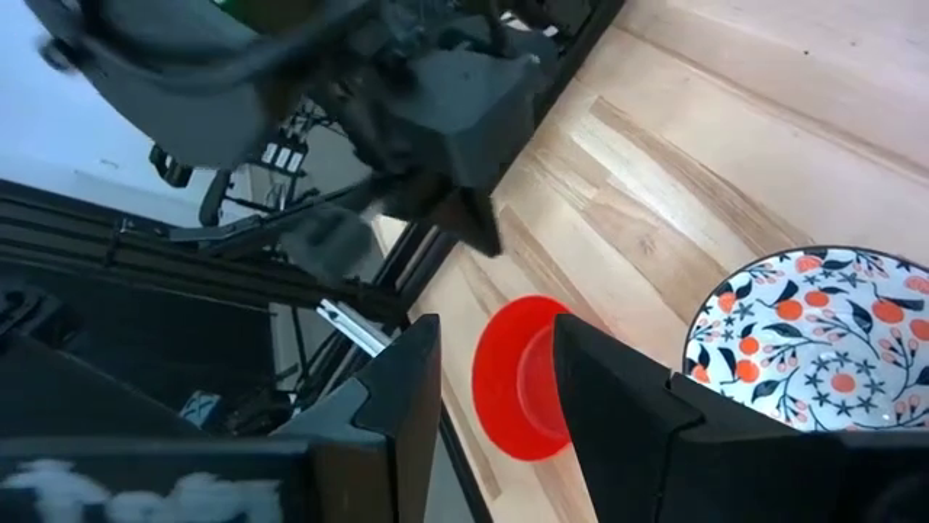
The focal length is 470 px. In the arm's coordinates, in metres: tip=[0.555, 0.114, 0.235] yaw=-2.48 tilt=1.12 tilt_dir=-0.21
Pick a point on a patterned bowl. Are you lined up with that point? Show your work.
Patterned bowl: at (807, 334)
Spot straight below the gripper: (844, 403)
Offset right in the image ≈ -0.005 m
Offset up in the image ≈ 0.036 m
Image right, in the arm's axes = (cos(yaw), sin(yaw)) = (cos(-2.48), sin(-2.48)) = (-0.789, -0.614)
Image up, in the arm's axes = (-sin(yaw), cos(yaw)) = (0.614, -0.789)
Move = offset right × image right + offset up × image up = -0.005 × (-0.789, -0.614) + 0.036 × (0.614, -0.789) = (0.026, -0.025) m
New position = tip + move = (0.555, 0.114) + (0.026, -0.025) = (0.581, 0.089) m
Length of the move = √(0.026² + (-0.025)²) = 0.036 m
Lined up (within 0.02 m)? 0.036 ≥ 0.02, so no
